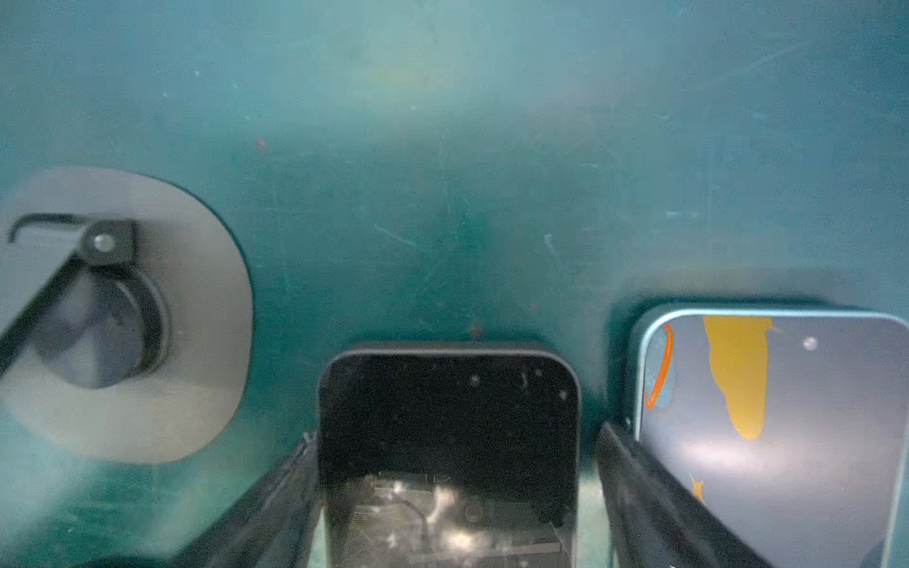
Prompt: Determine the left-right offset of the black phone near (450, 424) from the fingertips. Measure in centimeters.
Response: 0.1 to the left

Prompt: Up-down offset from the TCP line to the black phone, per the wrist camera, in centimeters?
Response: 1.1 up

